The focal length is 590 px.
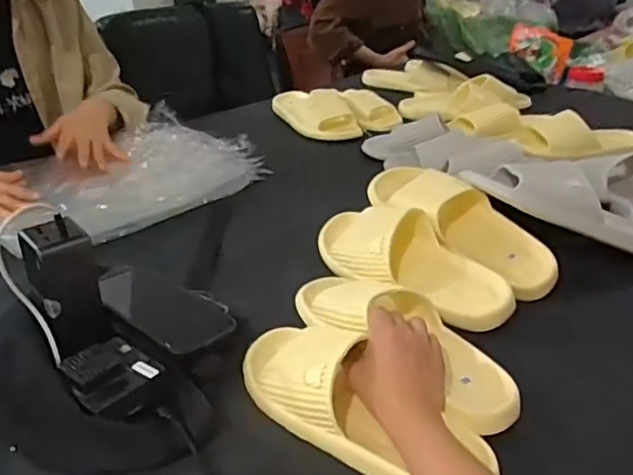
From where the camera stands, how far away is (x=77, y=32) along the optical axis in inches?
47.20

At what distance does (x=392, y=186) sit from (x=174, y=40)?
116.3cm

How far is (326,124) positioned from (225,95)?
0.745 m

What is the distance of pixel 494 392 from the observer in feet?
1.753

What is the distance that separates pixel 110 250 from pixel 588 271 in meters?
0.582

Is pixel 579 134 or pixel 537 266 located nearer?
pixel 537 266

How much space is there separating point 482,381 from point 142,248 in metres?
0.448

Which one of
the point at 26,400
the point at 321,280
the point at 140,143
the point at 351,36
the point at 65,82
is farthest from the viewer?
the point at 351,36

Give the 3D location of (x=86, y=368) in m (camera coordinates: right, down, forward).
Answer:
(-0.202, 0.115, 0.519)

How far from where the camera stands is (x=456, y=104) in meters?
1.291

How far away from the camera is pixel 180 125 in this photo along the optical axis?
1.091 m

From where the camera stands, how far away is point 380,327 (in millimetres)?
524

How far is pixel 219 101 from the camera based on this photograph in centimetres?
182.1

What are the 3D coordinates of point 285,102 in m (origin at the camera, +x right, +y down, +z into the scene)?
(-0.068, -0.295, 1.296)

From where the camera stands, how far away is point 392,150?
3.405ft

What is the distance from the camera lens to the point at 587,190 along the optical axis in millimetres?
733

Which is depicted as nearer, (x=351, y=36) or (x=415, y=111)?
(x=415, y=111)

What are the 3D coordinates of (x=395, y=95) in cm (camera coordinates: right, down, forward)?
(19.3, -34.7, 144.8)

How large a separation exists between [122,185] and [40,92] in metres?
0.461

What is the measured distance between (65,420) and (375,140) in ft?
2.449

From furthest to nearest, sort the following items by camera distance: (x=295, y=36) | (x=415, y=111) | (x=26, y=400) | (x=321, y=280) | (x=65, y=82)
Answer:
(x=295, y=36) → (x=415, y=111) → (x=65, y=82) → (x=321, y=280) → (x=26, y=400)

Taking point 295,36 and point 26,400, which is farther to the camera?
point 295,36

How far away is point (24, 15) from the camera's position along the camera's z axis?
1112 millimetres
